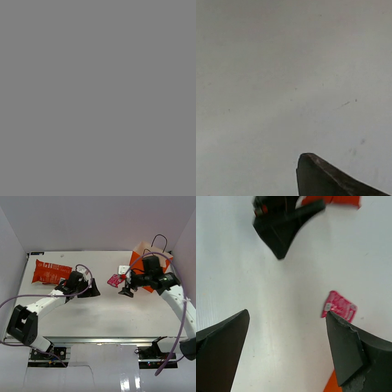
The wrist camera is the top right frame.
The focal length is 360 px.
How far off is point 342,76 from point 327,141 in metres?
0.065

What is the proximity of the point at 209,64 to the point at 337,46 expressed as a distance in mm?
140

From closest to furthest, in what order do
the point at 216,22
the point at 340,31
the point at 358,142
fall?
1. the point at 216,22
2. the point at 340,31
3. the point at 358,142

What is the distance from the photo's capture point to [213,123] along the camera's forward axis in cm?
27.3

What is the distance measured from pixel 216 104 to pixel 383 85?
210mm

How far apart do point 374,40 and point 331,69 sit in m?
0.065

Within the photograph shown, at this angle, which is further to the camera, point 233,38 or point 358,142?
point 358,142

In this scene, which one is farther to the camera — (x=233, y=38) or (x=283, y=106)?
(x=283, y=106)

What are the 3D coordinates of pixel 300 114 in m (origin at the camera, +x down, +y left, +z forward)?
(0.016, -0.004, 0.336)

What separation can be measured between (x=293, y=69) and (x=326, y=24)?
0.180ft

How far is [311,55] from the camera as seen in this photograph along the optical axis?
13.26 inches

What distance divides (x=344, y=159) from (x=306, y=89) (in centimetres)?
9.7

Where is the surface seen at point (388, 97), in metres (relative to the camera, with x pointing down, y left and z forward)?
(0.000, -0.101, 0.427)

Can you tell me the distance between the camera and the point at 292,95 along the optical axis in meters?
0.327

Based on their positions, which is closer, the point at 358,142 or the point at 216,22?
the point at 216,22

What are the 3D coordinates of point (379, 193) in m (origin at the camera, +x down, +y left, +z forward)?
(0.026, -0.023, 0.105)

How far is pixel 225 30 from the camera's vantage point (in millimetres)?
271

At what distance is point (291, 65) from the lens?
32.1cm

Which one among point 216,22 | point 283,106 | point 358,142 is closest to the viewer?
point 216,22

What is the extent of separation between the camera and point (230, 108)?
28.2 cm

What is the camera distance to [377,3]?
1.282ft

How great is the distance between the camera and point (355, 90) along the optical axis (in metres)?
0.386

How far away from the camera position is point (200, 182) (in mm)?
271
